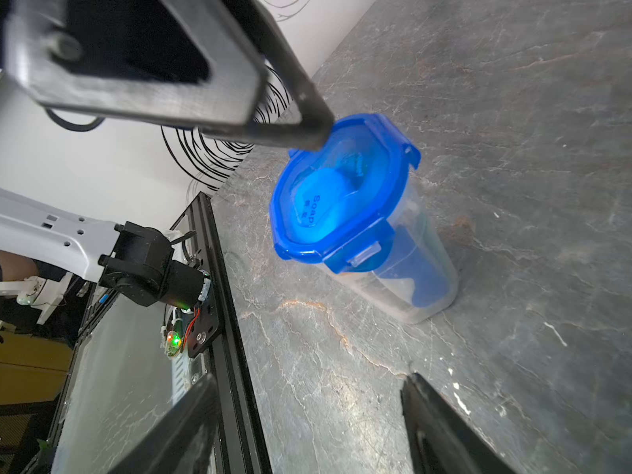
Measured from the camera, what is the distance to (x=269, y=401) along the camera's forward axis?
10.99 inches

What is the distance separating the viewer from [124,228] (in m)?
0.36

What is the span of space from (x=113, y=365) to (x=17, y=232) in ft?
1.22

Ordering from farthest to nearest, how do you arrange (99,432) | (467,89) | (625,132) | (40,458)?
1. (40,458)
2. (99,432)
3. (467,89)
4. (625,132)

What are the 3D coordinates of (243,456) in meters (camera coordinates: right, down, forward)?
(-0.074, 0.207, 0.267)

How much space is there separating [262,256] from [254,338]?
0.367 feet

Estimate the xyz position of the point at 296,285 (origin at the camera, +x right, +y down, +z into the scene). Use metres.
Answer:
(-0.025, 0.056, 0.330)

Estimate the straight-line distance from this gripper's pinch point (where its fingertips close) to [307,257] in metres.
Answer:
0.05

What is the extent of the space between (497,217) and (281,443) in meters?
0.27

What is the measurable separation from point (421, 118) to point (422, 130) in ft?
0.07

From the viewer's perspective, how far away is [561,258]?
0.19m

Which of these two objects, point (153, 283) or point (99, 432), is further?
point (99, 432)

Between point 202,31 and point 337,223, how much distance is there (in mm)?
83

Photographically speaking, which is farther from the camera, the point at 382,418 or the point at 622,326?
the point at 382,418

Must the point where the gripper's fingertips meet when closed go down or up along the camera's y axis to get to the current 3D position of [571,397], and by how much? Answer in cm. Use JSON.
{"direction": "down", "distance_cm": 3.7}

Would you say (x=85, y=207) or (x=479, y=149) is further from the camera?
(x=85, y=207)

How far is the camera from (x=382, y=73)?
42.1 cm

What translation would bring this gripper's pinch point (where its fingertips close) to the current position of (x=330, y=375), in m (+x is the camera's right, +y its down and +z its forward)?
(0.015, 0.071, 0.155)

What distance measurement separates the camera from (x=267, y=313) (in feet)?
1.11

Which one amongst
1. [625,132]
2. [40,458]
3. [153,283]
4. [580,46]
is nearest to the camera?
[625,132]

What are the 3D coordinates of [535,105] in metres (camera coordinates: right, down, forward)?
(0.202, -0.113, 0.248)

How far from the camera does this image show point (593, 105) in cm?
21.8

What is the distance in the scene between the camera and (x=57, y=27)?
3.00 inches

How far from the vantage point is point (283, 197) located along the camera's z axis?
6.37 inches

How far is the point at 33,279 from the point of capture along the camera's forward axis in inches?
39.11

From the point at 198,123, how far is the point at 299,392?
25.5 centimetres

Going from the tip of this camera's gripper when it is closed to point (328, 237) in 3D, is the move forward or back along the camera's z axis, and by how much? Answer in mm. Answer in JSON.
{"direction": "forward", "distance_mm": 31}
